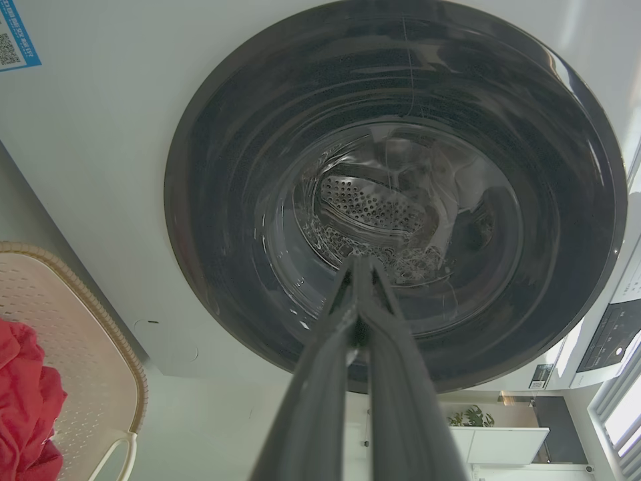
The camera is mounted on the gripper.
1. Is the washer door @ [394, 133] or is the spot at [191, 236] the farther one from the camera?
The spot at [191, 236]
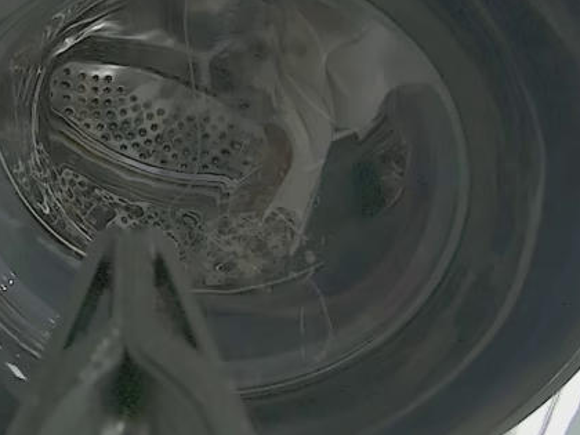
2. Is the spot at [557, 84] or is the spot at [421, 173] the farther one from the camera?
The spot at [421, 173]
